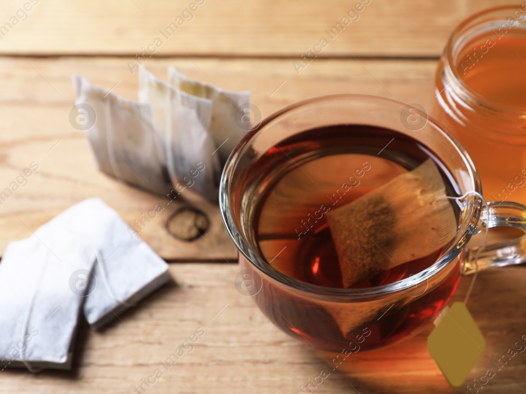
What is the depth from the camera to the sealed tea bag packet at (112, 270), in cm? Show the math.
Edge pixels: (70, 206), (134, 303)
True size across the line of sight ≈ 4.6 cm
Size in pixels = √((134 - 70)² + (303 - 206)²) = 116 px
Focal length ≈ 1630 px
Depth = focal length · true size / size in pixels = 1630 · 4.6 / 116 = 64.6 cm
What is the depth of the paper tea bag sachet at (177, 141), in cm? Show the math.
Edge pixels: (140, 66), (215, 200)
True size across the line of sight ≈ 6.2 cm
Size in pixels = √((215 - 140)² + (200 - 66)²) = 154 px
Depth = focal length · true size / size in pixels = 1630 · 6.2 / 154 = 65.6 cm
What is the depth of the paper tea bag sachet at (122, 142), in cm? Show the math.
Edge pixels: (74, 75), (170, 193)
True size across the line of sight ≈ 6.1 cm
Size in pixels = √((170 - 74)² + (193 - 75)²) = 152 px
Depth = focal length · true size / size in pixels = 1630 · 6.1 / 152 = 65.4 cm
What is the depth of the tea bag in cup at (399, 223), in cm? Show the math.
Edge pixels: (334, 245), (448, 199)
True size across the line of sight ≈ 4.6 cm
Size in pixels = √((448 - 334)² + (245 - 199)²) = 123 px
Depth = focal length · true size / size in pixels = 1630 · 4.6 / 123 = 61.0 cm
